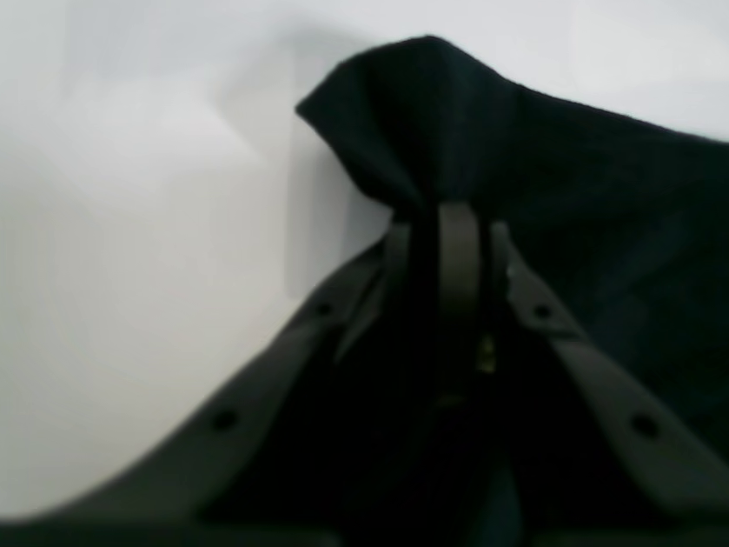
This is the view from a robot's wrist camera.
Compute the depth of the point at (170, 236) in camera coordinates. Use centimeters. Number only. 14.1
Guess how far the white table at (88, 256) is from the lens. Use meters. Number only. 0.141
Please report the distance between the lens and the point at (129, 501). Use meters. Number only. 0.056
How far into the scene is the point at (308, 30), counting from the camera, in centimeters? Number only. 15.3
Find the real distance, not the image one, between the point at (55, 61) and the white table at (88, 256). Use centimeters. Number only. 5.9
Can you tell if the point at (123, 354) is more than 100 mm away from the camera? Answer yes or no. yes
